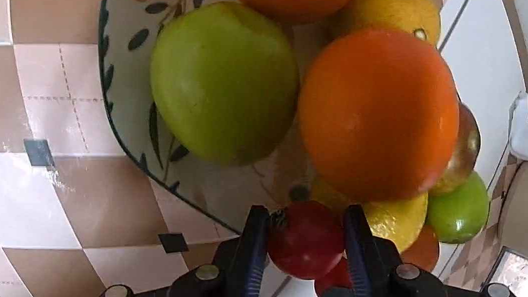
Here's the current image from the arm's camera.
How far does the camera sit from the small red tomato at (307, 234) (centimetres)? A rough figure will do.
Approx. 11 centimetres.
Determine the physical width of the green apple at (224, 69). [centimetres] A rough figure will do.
Approx. 5 centimetres.
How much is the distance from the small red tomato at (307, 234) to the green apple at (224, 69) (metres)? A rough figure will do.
Approx. 0.06 metres.
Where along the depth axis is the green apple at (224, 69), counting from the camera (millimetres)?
Approx. 86 millimetres.
